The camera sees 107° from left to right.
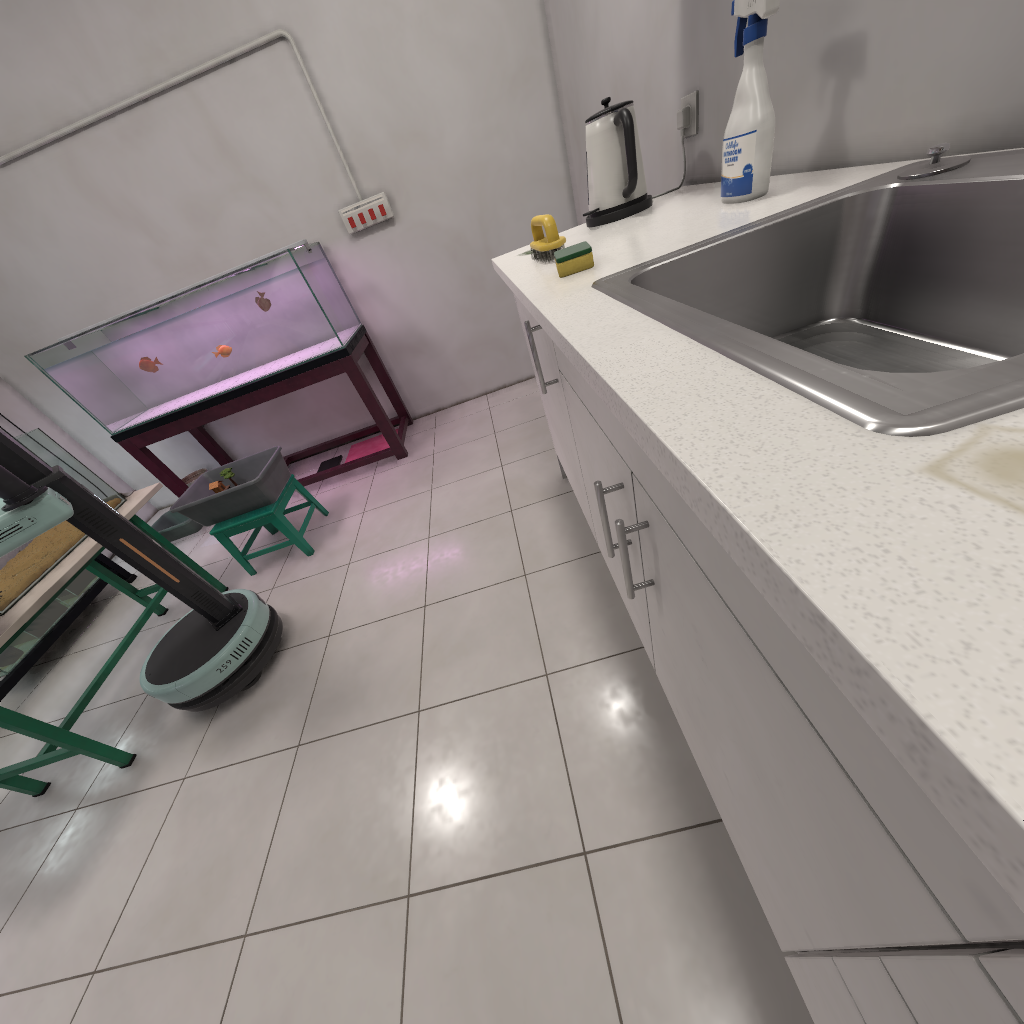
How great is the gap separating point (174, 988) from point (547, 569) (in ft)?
4.36

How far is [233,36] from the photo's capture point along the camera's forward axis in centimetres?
166.9

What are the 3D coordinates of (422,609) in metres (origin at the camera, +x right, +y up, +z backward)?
(-0.337, -0.367, -1.432)

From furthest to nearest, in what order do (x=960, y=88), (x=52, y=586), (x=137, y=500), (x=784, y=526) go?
1. (x=137, y=500)
2. (x=52, y=586)
3. (x=960, y=88)
4. (x=784, y=526)

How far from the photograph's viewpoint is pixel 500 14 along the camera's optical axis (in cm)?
172.9

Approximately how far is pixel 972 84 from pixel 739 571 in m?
0.78

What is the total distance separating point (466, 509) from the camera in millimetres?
1820

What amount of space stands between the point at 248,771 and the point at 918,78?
2078 millimetres

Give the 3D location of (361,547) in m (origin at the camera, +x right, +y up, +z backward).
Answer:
(-0.730, -0.172, -1.844)

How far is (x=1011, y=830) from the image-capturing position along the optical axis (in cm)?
9.6

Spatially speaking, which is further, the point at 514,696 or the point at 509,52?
the point at 509,52

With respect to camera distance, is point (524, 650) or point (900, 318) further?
point (524, 650)

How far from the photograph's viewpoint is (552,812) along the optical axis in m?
0.86

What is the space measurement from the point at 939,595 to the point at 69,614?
3.06 metres

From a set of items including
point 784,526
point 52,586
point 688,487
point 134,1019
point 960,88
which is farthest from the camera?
point 52,586

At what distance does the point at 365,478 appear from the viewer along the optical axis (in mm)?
2377

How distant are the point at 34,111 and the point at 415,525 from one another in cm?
253.6

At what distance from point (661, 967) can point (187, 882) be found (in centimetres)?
115.2

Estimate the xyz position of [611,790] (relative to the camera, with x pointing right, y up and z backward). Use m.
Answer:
(0.225, -0.631, -0.861)

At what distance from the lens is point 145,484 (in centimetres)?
288.4

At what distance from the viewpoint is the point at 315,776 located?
3.556ft

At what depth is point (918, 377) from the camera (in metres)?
0.22
